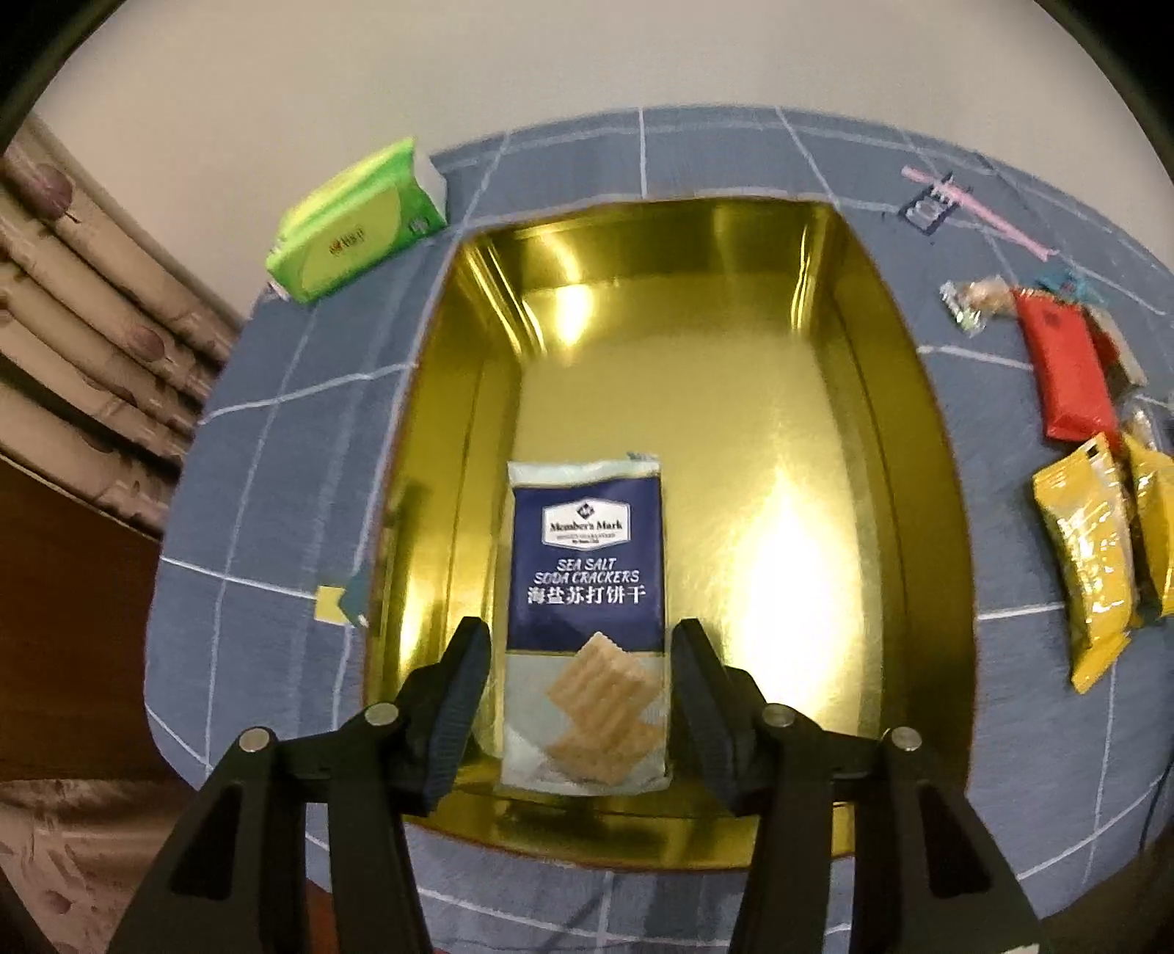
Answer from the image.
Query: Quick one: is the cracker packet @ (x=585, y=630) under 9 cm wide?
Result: Yes
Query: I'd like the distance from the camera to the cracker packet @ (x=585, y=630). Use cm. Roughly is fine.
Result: I'd say 14 cm.
